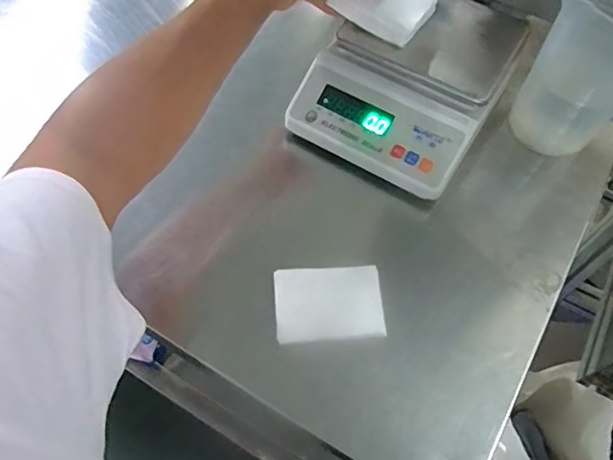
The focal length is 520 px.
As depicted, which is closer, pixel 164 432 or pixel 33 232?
pixel 33 232

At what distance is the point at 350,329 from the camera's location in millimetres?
477

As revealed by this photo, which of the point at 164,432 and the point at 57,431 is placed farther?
the point at 164,432

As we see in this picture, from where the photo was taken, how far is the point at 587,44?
1.691ft

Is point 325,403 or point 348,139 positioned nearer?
point 325,403

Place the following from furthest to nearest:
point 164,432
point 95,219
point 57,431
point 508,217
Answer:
point 164,432
point 508,217
point 95,219
point 57,431

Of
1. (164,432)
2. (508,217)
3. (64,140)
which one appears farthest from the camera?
(164,432)

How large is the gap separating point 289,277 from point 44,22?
0.587 meters

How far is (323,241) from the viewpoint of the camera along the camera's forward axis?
630 millimetres

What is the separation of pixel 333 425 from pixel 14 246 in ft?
1.000

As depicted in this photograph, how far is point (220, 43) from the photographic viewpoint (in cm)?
44.1

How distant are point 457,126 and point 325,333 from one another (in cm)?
25.1

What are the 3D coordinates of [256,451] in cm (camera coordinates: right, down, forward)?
(-9.6, 43.2, 98.3)

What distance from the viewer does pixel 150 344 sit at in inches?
39.07

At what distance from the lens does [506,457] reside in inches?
26.86

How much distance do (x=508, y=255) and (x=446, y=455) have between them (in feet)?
0.689

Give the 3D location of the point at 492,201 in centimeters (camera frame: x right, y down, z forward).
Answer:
(24.1, -3.6, 67.8)

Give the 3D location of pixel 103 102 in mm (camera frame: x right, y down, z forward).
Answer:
(-151, -94, 393)

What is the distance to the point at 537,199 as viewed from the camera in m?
0.691

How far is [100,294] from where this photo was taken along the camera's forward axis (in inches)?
12.70

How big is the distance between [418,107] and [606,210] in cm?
42.7

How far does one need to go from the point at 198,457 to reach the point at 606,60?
110.6 cm

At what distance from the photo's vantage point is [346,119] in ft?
1.838
